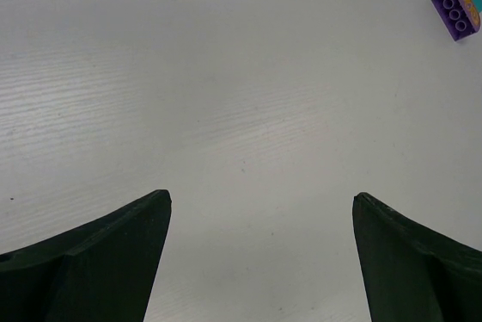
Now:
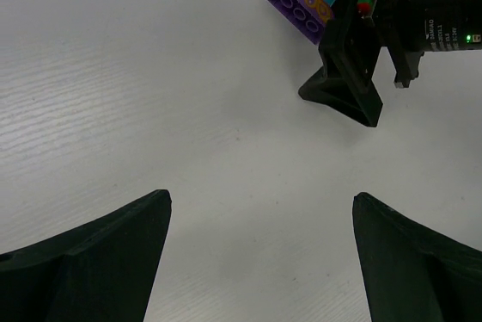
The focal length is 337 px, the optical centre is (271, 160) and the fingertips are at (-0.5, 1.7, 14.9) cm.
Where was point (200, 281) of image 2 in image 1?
[191, 302]
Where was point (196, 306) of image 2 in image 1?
out of view
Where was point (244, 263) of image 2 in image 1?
[234, 289]
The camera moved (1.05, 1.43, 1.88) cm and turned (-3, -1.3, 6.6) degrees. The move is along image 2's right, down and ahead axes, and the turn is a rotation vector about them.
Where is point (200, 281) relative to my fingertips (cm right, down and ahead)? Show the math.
In image 1: (191, 302)
Lens distortion: small
Corrected for the turn = (191, 302) rotated by (3, 1.3, -6.6) degrees = (216, 289)
Parallax in x = 216 - 200 = 16 px
Pixels from centre = 216 - 271 = -55 px
Depth = (focal length × move right - pixels from centre × move ahead) / parallax = (337 × 1.05 - (-55) × 1.88) / 16 = (353.85 - (-103.4)) / 16 = 457.25 / 16 = 28.6 cm
Right of the camera = (x - centre x) × depth / focal length = (200 - 271) × 28.6 / 337 = -6.0 cm
Down from the camera = (y - centre y) × depth / focal length = (281 - 160) × 28.6 / 337 = 10.3 cm
Offset = (right, down, depth) - fingertips = (-6.0, 10.3, 28.6) - (-0.5, 1.7, 14.9) = (-5.5, 8.6, 13.7) cm
Between the fingers? no
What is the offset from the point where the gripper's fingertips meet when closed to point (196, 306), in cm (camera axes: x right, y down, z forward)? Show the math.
In image 1: out of view, so can't triangulate
Depth by eye ≈ 27.7 cm
Right of the camera = (x - centre x) × depth / focal length = (196 - 271) × 27.7 / 337 = -6.2 cm
Down from the camera = (y - centre y) × depth / focal length = (306 - 160) × 27.7 / 337 = 12.0 cm
Offset = (right, down, depth) - fingertips = (-6.2, 12.0, 27.7) - (-0.5, 1.7, 14.9) = (-5.7, 10.3, 12.8) cm
Between the fingers? no
